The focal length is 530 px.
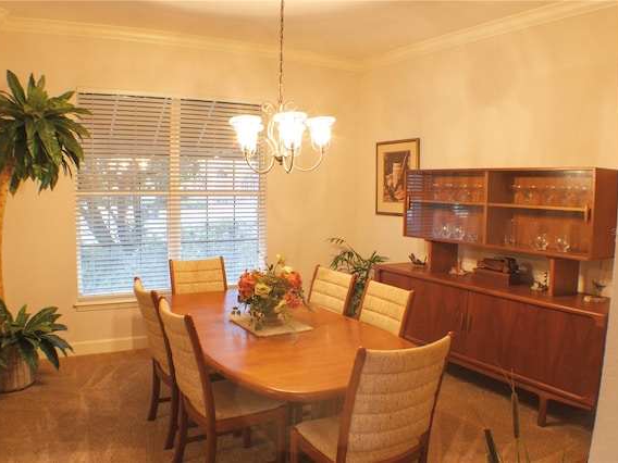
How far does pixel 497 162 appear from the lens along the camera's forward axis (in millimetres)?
4293

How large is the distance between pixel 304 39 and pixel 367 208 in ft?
6.07

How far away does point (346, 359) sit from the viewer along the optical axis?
2.45 meters

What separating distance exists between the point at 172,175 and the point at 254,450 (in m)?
2.68

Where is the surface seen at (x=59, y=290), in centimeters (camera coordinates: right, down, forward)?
(-213, 50, 448)

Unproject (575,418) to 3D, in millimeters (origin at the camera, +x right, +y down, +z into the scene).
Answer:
(1749, 1234, 3502)

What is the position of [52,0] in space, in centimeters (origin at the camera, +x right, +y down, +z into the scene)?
(-185, -167, 380)

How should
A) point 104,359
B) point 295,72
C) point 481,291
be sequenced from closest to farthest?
point 481,291 → point 104,359 → point 295,72

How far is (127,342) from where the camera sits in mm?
4750

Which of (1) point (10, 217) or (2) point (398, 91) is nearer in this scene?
(1) point (10, 217)

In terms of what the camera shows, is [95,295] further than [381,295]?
Yes

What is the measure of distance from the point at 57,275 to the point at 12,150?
1328 mm

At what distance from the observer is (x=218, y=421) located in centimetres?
245

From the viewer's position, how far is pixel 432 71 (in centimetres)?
483

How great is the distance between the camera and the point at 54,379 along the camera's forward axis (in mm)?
3996

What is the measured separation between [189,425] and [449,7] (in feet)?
11.2

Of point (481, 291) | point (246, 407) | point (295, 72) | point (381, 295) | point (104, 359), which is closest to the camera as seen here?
point (246, 407)

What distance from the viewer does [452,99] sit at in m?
4.65

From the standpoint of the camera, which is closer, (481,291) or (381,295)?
(381,295)

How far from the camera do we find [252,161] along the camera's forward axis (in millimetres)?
5212

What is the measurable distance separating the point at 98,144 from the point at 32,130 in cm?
107

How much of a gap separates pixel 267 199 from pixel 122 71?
1755 mm

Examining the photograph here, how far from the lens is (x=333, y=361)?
2420 millimetres
